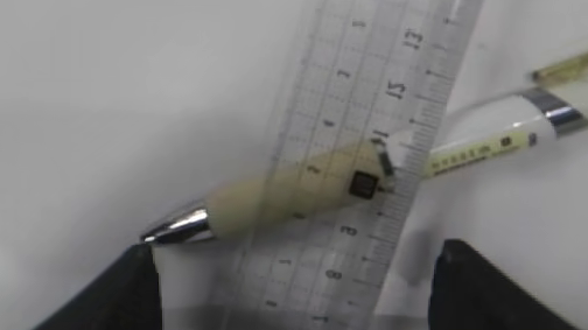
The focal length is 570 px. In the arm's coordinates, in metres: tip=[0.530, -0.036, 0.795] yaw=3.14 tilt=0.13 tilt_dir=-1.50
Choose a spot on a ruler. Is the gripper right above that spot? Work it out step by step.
Ruler: at (371, 149)
Going straight down, the gripper lands at: (292, 258)
Gap right in the picture ≈ 0.016 m
Gap up in the picture ≈ 0.024 m
Picture right, in the arm's axes = (cos(yaw), sin(yaw)) = (cos(3.14), sin(3.14)) = (-1.000, 0.002)
Picture up, in the arm's axes = (-sin(yaw), cos(yaw)) = (-0.002, -1.000)
Move = gap right × picture right + gap up × picture up = 0.016 × (-1.000, 0.002) + 0.024 × (-0.002, -1.000) = (-0.016, -0.024) m
New position = tip + move = (0.530, -0.036) + (-0.016, -0.024) = (0.514, -0.060) m
Distance to move = √((-0.016)² + (-0.024)²) = 0.029 m
Lined up (within 0.02 m)? 0.029 ≥ 0.02, so no
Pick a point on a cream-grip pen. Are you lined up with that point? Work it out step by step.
Cream-grip pen: at (385, 173)
Going straight down, the gripper lands at: (292, 258)
Gap right in the picture ≈ 0.019 m
Gap up in the picture ≈ 0.019 m
Picture right, in the arm's axes = (cos(yaw), sin(yaw)) = (cos(3.14), sin(3.14)) = (-1.000, 0.002)
Picture up, in the arm's axes = (-sin(yaw), cos(yaw)) = (-0.002, -1.000)
Move = gap right × picture right + gap up × picture up = 0.019 × (-1.000, 0.002) + 0.019 × (-0.002, -1.000) = (-0.019, -0.019) m
New position = tip + move = (0.530, -0.036) + (-0.019, -0.019) = (0.511, -0.055) m
Distance to move = √((-0.019)² + (-0.019)²) = 0.027 m
Lined up (within 0.02 m)? 0.027 ≥ 0.02, so no
